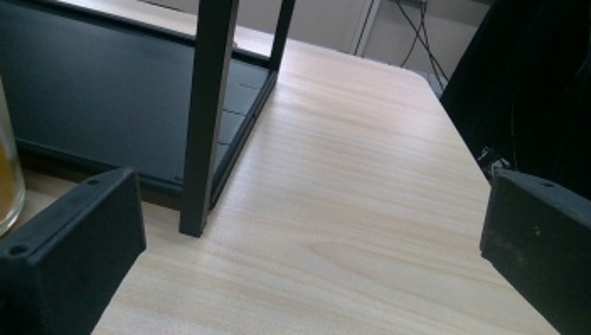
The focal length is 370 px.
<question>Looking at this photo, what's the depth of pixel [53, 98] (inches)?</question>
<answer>6.2</answer>
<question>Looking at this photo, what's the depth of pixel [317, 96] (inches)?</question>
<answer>10.5</answer>
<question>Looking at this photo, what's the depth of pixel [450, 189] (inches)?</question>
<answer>8.1</answer>
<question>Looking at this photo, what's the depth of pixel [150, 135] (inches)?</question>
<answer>6.1</answer>
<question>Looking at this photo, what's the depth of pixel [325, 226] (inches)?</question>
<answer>6.2</answer>
